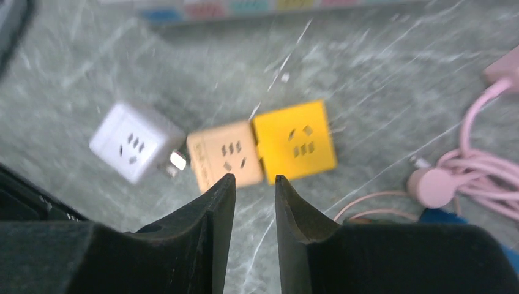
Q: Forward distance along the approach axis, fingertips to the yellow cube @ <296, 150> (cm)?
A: 6.2 cm
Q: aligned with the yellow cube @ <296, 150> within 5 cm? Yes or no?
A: no
